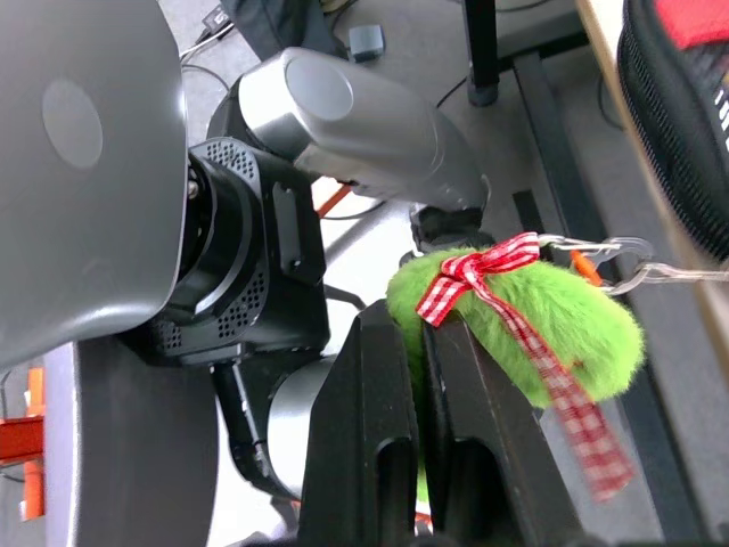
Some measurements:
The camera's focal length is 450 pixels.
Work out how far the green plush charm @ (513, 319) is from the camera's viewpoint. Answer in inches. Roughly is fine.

I'd say 3 inches.

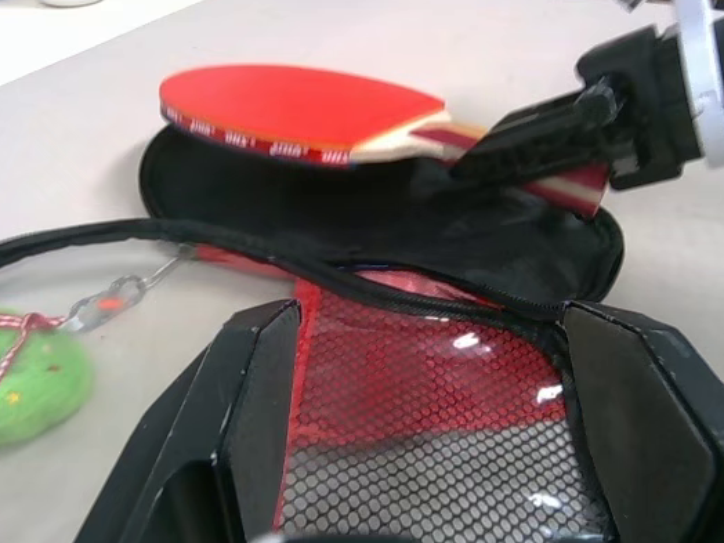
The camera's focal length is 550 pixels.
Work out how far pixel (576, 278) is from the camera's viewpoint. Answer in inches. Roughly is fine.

I'd say 10 inches.

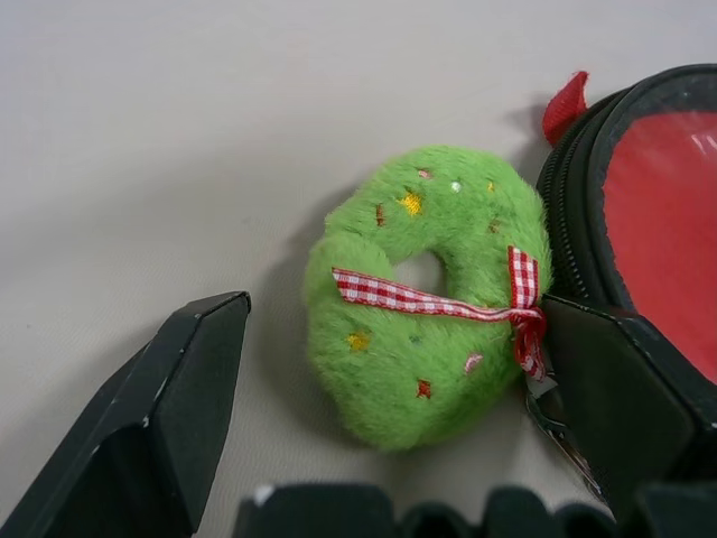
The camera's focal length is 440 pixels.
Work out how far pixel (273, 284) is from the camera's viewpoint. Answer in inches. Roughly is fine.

I'd say 4 inches.

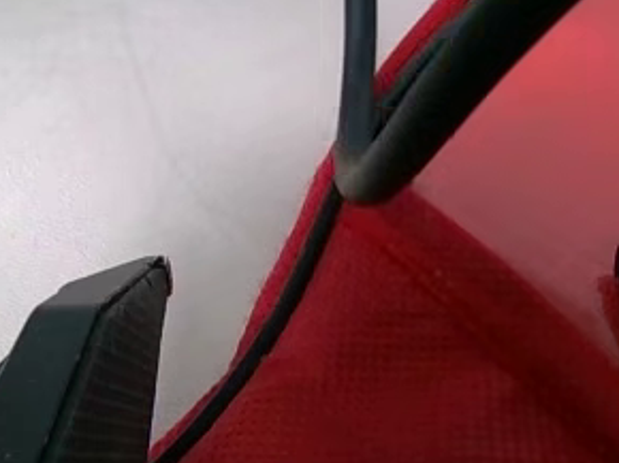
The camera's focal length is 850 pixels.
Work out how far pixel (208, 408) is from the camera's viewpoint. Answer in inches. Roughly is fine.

I'd say 4 inches.

